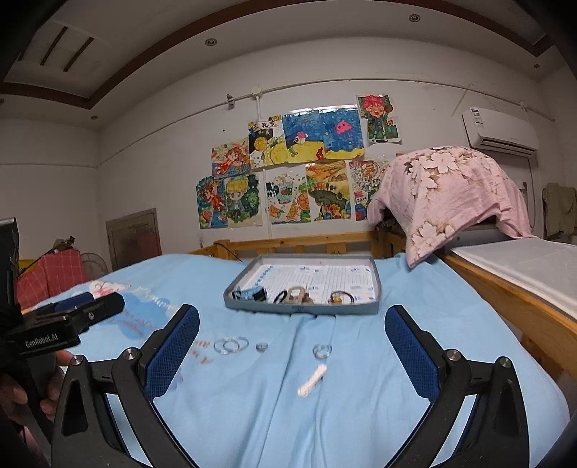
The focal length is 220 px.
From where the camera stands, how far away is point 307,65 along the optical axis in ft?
3.96

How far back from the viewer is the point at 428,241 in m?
0.48

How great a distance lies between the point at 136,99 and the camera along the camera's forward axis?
4.881 feet

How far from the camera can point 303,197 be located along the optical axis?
1366 mm

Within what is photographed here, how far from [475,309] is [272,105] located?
154.8 cm

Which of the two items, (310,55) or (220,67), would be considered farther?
(220,67)

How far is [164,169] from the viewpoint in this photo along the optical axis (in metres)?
1.56

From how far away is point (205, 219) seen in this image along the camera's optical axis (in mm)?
1532

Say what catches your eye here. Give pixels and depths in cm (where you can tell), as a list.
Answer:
- light blue bedspread [432,324]: 26.0 cm
- grey tray [230,302]: 48.1 cm
- white hair clip [312,379]: 23.7 cm
- pink floral pillow [450,190]: 48.8 cm
- wooden rail [505,298]
- small ring [261,346]

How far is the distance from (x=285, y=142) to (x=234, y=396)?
54.97 inches

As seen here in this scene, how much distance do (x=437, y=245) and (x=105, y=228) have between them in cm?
281.7

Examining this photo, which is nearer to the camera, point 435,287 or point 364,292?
point 435,287

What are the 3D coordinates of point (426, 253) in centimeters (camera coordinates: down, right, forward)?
(2.6, 33.5, 47.5)

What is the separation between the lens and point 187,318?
0.302 ft

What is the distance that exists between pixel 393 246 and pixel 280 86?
4.241 ft

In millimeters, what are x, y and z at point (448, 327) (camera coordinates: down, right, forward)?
(119, 223, 237)

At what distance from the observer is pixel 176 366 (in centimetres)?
7.5

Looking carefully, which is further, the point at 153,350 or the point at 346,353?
the point at 346,353
